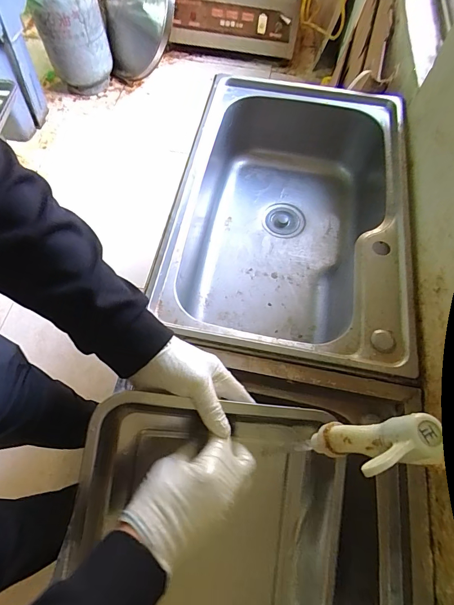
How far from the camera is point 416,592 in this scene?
0.445 m

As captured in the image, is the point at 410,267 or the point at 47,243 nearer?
the point at 47,243

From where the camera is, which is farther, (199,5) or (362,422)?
(199,5)

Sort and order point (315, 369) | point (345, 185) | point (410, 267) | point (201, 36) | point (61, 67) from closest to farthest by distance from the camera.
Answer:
point (315, 369), point (410, 267), point (345, 185), point (61, 67), point (201, 36)

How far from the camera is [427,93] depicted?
0.753 m

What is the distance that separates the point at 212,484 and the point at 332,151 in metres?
0.920

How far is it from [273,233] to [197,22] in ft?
5.962

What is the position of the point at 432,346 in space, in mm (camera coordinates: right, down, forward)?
(302, 64, 530)

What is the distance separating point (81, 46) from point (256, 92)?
1382 millimetres

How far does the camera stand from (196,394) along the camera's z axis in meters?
0.384

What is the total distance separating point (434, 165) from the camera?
0.659 metres

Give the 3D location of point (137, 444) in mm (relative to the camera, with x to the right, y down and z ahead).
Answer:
(-109, 174, 441)

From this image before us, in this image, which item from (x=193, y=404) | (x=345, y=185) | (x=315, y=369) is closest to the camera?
(x=193, y=404)

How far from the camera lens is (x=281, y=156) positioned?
3.217 ft

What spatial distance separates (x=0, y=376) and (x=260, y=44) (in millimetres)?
2423

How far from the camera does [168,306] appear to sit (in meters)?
0.598

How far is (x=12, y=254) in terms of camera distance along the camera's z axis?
1.043ft

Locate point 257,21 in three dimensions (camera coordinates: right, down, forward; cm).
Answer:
(17.3, -158.7, 203.6)

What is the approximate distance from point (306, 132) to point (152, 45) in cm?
141.1

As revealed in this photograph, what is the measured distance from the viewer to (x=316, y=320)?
2.547 ft

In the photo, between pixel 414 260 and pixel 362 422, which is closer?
pixel 362 422

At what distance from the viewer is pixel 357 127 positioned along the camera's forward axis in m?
0.899

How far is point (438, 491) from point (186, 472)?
1.141 ft
